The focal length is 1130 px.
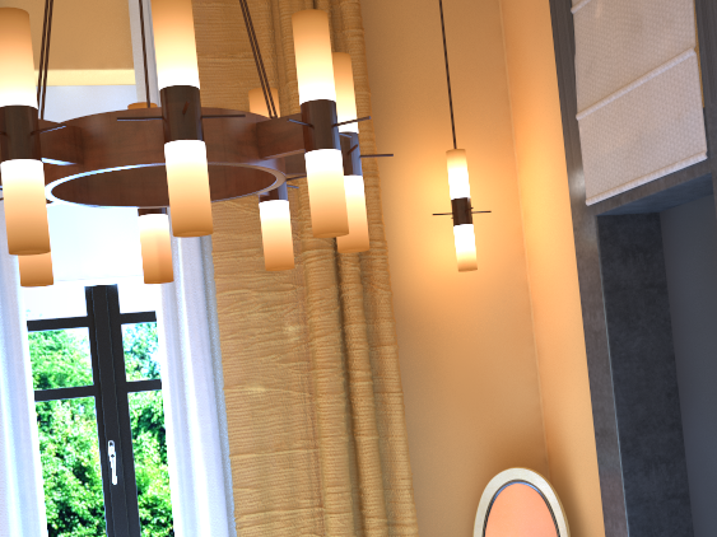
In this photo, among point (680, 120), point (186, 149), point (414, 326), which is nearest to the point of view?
point (186, 149)

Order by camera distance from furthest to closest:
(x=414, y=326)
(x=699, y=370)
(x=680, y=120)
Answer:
(x=414, y=326) > (x=699, y=370) > (x=680, y=120)

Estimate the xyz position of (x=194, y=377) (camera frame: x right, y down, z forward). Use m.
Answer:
(-0.67, 0.45, 4.65)

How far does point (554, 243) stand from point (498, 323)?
0.48 meters

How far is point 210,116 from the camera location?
8.30 ft

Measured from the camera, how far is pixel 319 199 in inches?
106

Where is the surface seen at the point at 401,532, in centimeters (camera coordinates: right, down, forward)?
(18, 113, 476)

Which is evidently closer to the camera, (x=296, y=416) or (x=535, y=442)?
(x=296, y=416)

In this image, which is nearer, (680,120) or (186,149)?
(186,149)

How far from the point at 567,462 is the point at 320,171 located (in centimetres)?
271

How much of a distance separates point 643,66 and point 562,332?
136 cm

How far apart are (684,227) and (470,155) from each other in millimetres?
1215

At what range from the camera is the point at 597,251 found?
4454 millimetres

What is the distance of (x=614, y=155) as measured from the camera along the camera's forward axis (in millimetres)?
4245

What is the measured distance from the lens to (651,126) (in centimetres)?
397

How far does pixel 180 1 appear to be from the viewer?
98.7 inches

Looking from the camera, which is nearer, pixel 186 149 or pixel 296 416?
pixel 186 149

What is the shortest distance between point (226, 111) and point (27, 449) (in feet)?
7.56

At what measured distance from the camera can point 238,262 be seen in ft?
15.6

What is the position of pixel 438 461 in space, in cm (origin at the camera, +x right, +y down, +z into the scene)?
(36, 87, 502)

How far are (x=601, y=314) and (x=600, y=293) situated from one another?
0.09 metres

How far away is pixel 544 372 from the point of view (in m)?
5.13

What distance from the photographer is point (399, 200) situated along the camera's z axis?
5121 mm
